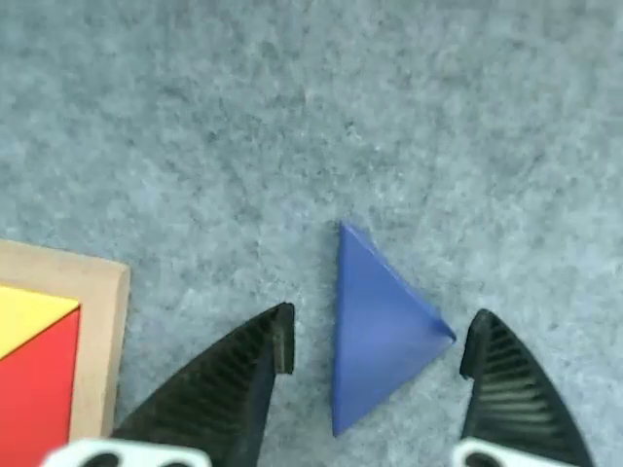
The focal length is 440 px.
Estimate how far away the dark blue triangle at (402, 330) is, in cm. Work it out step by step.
Real size ≈ 3.4 cm
Edges: (335, 328), (453, 332)
Apparent size = √((453 - 335)² + (332 - 328)²) = 118 px
Depth = focal length · real size / apparent size = 440 · 3.4 / 118 = 12.7 cm
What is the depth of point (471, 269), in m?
0.132
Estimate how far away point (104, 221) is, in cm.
12.9
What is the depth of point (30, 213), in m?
0.128
